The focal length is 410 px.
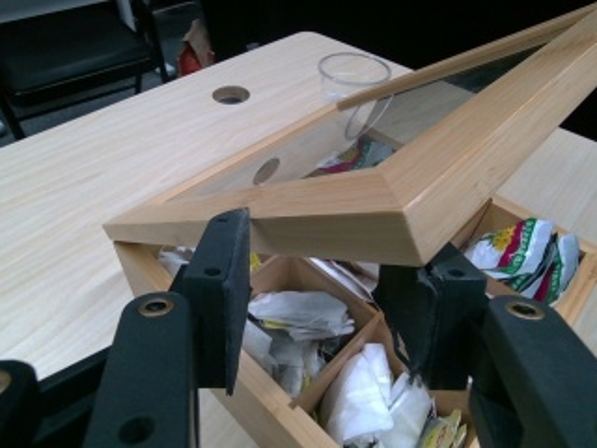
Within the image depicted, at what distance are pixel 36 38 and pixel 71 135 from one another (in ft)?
2.960

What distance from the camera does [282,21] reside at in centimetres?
163.8

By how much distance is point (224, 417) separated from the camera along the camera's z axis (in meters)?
0.253

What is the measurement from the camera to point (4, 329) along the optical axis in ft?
0.927

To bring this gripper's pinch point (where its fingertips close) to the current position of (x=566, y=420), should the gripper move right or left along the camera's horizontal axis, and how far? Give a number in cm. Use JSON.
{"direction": "right", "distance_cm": 2.5}

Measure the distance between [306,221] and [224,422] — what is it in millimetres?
207

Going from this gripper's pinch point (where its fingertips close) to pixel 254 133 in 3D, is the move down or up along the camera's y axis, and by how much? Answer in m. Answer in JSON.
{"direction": "up", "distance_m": 0.113}

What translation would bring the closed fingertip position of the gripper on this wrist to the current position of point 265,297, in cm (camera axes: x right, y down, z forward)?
(-2.5, 3.7, 13.1)

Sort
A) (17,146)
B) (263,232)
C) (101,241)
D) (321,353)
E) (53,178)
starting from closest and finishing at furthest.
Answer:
(263,232) < (321,353) < (101,241) < (53,178) < (17,146)

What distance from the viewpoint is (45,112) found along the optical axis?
1271 mm

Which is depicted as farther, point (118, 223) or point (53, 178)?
point (53, 178)

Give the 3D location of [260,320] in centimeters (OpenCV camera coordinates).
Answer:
(-2.1, 5.3, 22.3)

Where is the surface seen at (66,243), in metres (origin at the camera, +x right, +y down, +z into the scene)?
(-0.200, 0.017, 0.341)

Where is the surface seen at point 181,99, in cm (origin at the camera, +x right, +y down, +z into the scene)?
(-15.1, -16.0, 51.7)

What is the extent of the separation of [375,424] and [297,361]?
0.164 feet

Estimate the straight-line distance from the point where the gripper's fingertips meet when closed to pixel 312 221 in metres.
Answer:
0.023

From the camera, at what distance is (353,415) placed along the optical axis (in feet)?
0.640

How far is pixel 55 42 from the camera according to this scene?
42.65 inches

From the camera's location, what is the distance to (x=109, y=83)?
106.8 cm

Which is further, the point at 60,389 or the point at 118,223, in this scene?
the point at 118,223

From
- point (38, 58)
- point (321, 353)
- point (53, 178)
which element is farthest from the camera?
point (38, 58)

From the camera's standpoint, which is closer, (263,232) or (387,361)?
(263,232)

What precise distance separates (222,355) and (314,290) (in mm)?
180

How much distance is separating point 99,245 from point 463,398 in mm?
297

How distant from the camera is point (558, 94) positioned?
0.122 meters

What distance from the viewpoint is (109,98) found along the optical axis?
1.606 m

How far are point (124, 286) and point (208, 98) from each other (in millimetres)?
301
